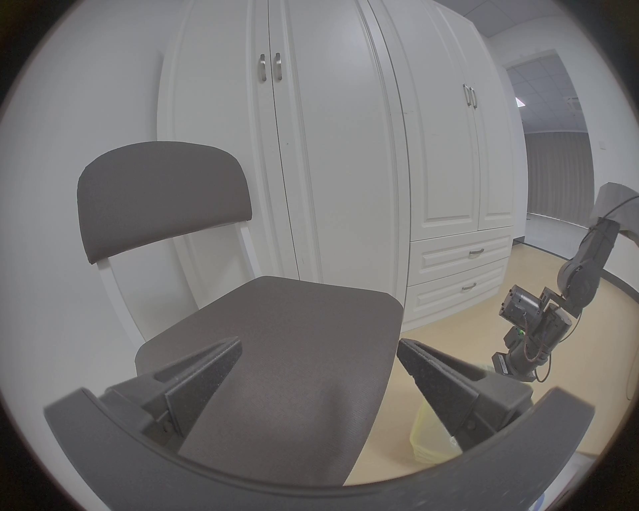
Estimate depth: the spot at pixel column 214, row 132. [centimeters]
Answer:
38.4 centimeters
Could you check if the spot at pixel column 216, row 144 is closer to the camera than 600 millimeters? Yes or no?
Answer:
yes
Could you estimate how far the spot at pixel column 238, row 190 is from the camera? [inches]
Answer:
15.6 inches
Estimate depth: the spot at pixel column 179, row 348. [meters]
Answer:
0.205 meters
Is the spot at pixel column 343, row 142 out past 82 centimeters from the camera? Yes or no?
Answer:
no
